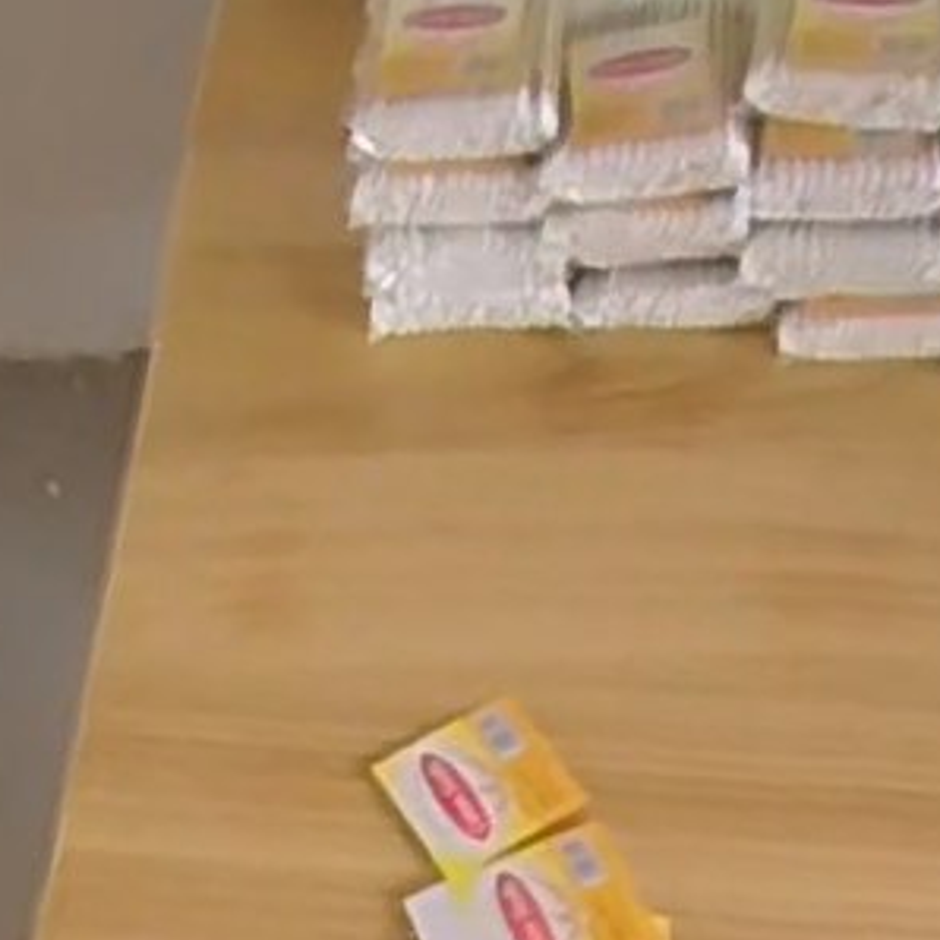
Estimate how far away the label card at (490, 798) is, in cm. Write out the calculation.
Opposite edges: (404, 826), (552, 746)
Actual span ≈ 4.3 cm
Span in the image = √((552 - 404)² + (826 - 746)²) = 168 px
Focal length ≈ 1890 px
Distance from the camera = focal length × actual span / span in the image = 1890 × 4.3 / 168 = 48.4 cm
